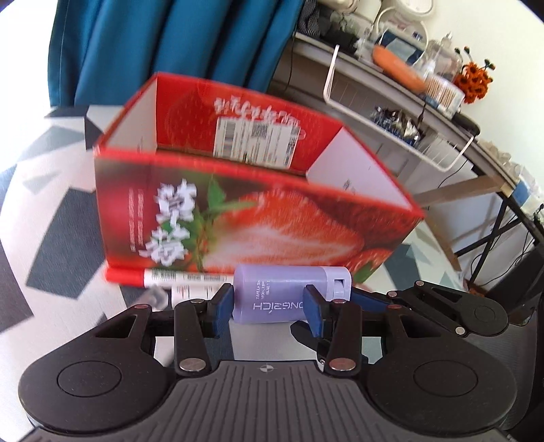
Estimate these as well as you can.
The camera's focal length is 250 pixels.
Camera-to-lilac tube near 289,294 range?
15.1 cm
Along the viewing direction, how far away is the box near 258,204?
17.9 cm
The point at 214,278 is how far from the camera?
22.4 cm
Tell me the depth offset from the point at 370,256 to the point at 464,129.
14.7 cm
Compute the depth of the point at 177,233 in camera coordinates.
18.5 cm
Tell me the distance from the viewpoint to the point at 305,79.
88.6 cm
What's the camera's distance to the point at 131,145?
20.1 cm
What's the depth to the point at 439,343?
6.0 cm
